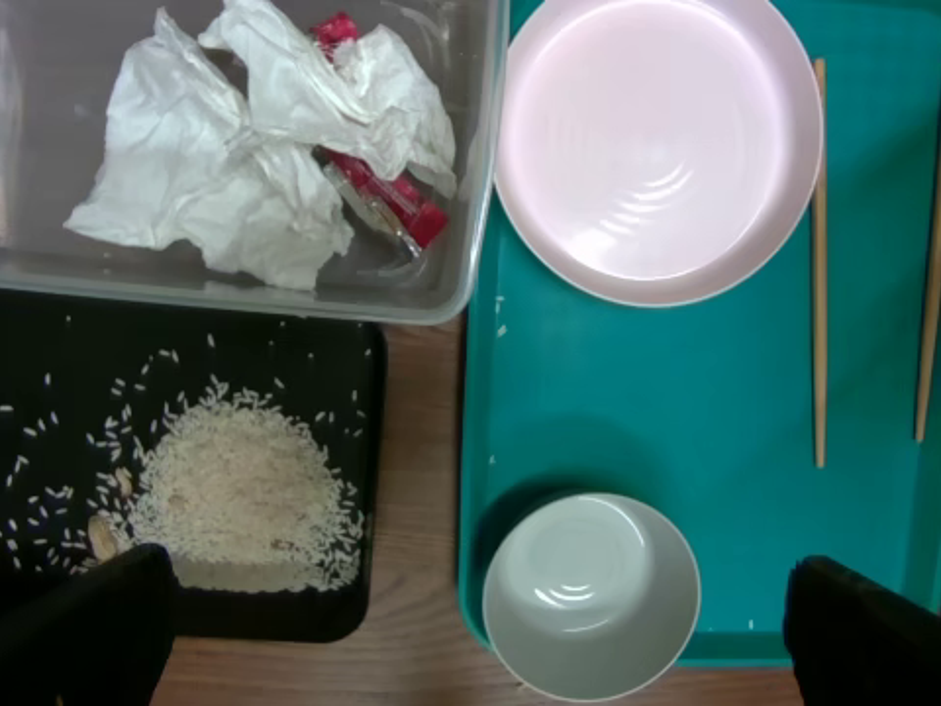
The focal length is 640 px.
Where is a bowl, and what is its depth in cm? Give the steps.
Location: (593, 575)
Edge pixels: (483, 598), (698, 598)
Apparent span = 698 - 483 = 215 px
Real span ~ 12.4 cm
Distance = focal length * real span / apparent span = 640 * 12.4 / 215 = 36.9 cm
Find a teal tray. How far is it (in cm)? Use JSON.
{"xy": [642, 403], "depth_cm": 38.5}
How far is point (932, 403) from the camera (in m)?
0.392
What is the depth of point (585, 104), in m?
0.358
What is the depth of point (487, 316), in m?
0.371
